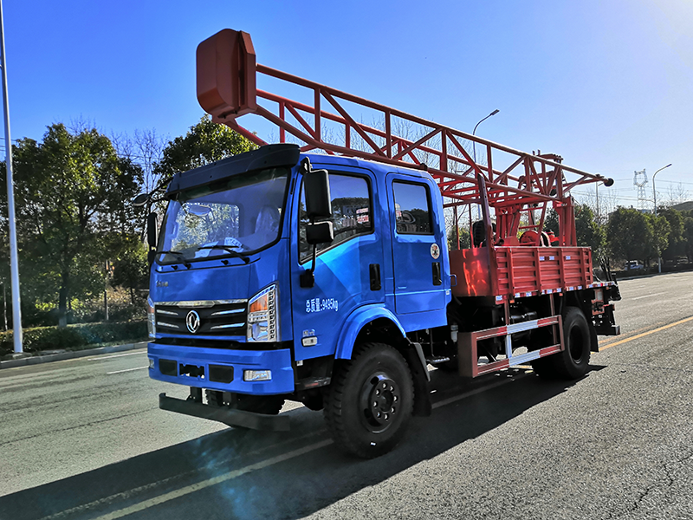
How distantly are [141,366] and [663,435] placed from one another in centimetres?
899

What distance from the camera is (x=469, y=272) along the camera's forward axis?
584 centimetres

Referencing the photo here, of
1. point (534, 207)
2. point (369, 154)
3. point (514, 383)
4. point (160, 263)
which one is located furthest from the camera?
point (534, 207)

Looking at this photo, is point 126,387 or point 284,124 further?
point 126,387

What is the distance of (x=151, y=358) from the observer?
4473mm

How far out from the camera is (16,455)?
185 inches

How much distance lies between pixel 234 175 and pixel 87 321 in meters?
16.9

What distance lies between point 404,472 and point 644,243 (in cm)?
4932

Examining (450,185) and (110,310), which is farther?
(110,310)

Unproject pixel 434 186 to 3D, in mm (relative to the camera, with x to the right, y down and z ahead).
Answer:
(960, -799, 5301)

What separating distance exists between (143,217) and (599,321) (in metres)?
14.3

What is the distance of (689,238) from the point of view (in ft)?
198

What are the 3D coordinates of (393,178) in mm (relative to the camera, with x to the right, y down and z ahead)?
(470, -815, 4836)

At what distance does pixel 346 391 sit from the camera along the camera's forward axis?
3957mm

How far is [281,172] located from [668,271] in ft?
189

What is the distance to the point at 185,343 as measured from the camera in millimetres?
4207

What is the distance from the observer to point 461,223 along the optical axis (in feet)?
34.2

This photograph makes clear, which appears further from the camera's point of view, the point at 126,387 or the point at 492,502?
the point at 126,387

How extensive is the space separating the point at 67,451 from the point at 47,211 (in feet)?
39.3

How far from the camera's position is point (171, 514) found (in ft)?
10.7

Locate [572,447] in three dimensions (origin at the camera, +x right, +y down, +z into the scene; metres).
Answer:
(1.95, 1.62, 4.19)

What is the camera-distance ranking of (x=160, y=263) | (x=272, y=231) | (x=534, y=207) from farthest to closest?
1. (x=534, y=207)
2. (x=160, y=263)
3. (x=272, y=231)

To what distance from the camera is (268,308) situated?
3.64m
